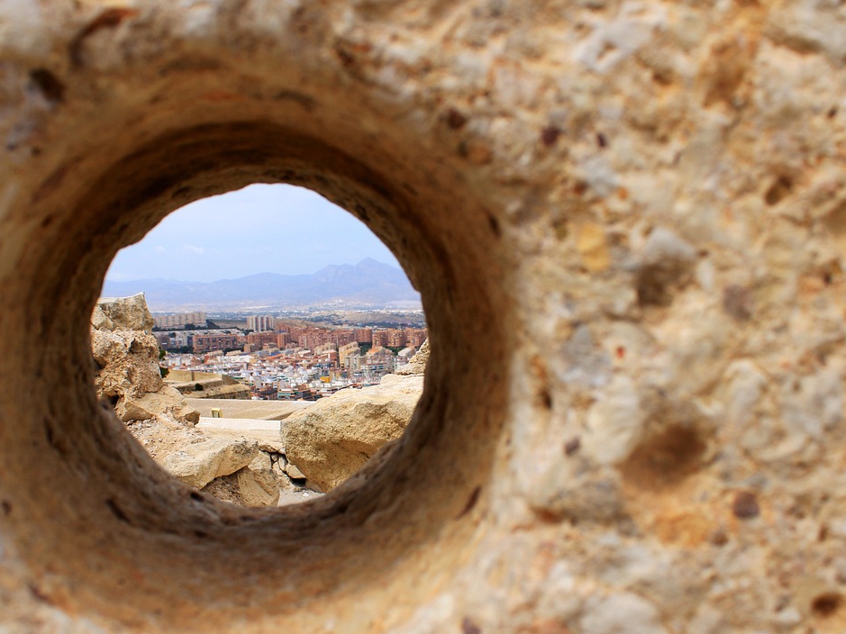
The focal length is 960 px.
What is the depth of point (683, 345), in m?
1.769
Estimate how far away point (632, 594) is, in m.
1.776
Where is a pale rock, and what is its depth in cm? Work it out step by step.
Position in the image: (348, 429)
Edges: (292, 464), (423, 383)
Size in pixels = sqrt((423 - 292)^2 + (464 - 383)^2) = 154 px
True size: about 75.0 cm
Depth = focal length * true size / size in pixels = 960 * 75.0 / 154 = 467.5 cm
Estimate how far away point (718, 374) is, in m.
1.773
